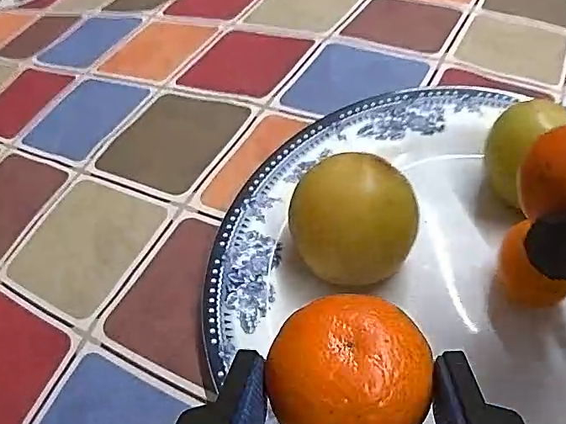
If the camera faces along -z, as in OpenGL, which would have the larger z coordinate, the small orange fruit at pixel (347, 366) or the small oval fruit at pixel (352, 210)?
The small orange fruit
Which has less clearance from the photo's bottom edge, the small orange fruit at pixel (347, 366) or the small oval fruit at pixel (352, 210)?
The small orange fruit
